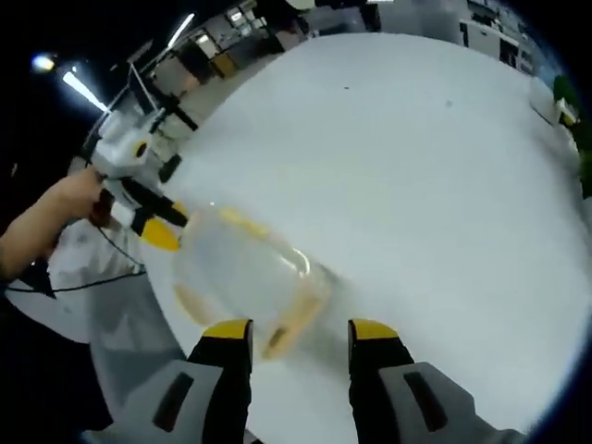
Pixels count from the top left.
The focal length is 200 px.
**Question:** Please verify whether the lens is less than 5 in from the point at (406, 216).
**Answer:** No

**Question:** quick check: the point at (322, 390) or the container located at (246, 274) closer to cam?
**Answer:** The point at (322, 390)

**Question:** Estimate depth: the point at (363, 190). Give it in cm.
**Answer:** Roughly 22.4 cm

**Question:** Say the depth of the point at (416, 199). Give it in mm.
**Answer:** Roughly 192 mm

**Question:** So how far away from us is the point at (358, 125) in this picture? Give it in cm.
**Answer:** Roughly 26.9 cm

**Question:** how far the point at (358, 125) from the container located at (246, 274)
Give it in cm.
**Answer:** Roughly 27.6 cm

